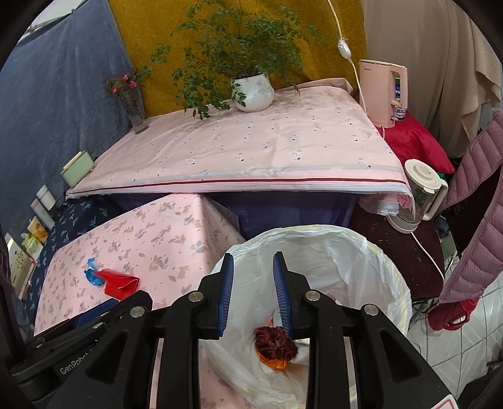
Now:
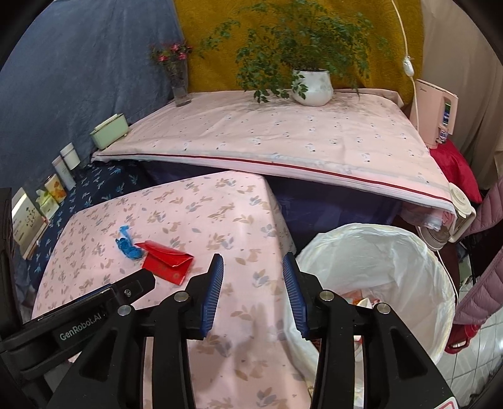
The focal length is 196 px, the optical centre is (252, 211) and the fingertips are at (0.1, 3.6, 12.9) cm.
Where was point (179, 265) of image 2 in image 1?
[124, 287]
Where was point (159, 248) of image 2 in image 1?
[111, 274]
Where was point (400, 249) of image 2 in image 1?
[339, 247]
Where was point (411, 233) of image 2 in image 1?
[345, 228]
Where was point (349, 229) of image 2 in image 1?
[268, 236]
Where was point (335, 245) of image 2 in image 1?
[255, 254]
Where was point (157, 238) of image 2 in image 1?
[114, 266]
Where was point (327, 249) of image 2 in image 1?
[246, 259]
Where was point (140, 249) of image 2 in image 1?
[99, 277]
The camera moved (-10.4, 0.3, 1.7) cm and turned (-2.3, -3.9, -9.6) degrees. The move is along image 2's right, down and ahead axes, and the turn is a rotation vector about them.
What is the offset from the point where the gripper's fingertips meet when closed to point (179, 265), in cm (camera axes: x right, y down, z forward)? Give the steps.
Same point in image 1: (124, 287)
Lens distortion: too large to triangulate
Depth ~ 27.0 cm
Right of the camera ~ -10.9 cm
Down from the camera ~ 8.1 cm
From the fingertips = (right, down, depth) - fingertips = (-10.9, 8.1, 27.0) - (0.1, 3.6, 12.9) = (-11.0, 4.5, 14.1) cm
Between the fingers? no
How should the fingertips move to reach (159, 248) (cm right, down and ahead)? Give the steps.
Same point in image 1: (111, 274)
Lens distortion: too large to triangulate
Depth ~ 26.8 cm
Right of the camera ~ -14.1 cm
Down from the camera ~ 5.5 cm
From the fingertips = (right, down, depth) - fingertips = (-14.1, 5.5, 26.8) - (0.1, 3.6, 12.9) = (-14.2, 1.9, 13.9) cm
Between the fingers? no
